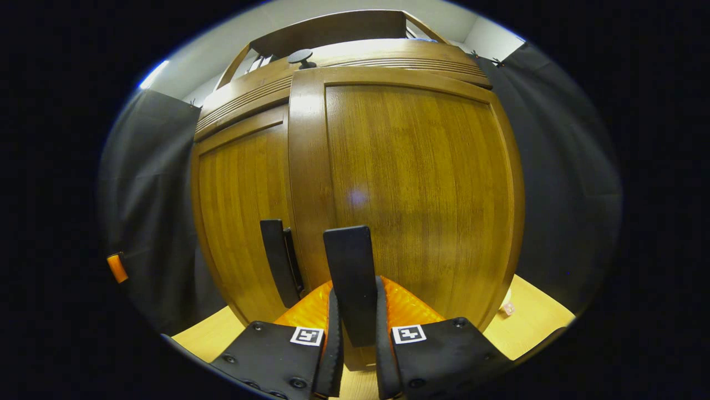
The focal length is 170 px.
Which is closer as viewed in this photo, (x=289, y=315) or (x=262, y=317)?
(x=289, y=315)

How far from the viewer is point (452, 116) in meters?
0.140

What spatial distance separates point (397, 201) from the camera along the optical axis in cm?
15.8

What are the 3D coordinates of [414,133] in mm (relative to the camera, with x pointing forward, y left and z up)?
(147, -61, 94)

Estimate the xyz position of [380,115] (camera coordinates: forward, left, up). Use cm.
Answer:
(14.5, -2.6, 11.5)

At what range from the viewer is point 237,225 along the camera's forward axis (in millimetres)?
175

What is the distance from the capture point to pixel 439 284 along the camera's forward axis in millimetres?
169

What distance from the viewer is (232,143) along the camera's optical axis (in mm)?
158

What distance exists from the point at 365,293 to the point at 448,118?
0.224m

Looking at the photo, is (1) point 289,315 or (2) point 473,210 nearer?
(1) point 289,315

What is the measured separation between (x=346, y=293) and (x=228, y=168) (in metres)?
0.219

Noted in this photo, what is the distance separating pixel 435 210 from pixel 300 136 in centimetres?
15.9

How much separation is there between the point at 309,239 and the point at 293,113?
15.1 cm

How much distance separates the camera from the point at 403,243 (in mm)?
163

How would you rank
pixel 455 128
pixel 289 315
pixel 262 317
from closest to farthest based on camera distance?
pixel 289 315 → pixel 455 128 → pixel 262 317

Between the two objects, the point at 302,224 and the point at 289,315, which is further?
the point at 302,224

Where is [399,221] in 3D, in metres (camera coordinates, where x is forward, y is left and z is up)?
(0.160, -0.043, -0.009)

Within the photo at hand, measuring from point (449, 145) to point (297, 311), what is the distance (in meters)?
0.221

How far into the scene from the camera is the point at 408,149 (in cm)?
15.0

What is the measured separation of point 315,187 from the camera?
0.147 metres

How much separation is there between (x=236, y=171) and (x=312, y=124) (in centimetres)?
11.9

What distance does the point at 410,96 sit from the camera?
13.8 cm

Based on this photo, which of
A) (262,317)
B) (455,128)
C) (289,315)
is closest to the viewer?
(289,315)
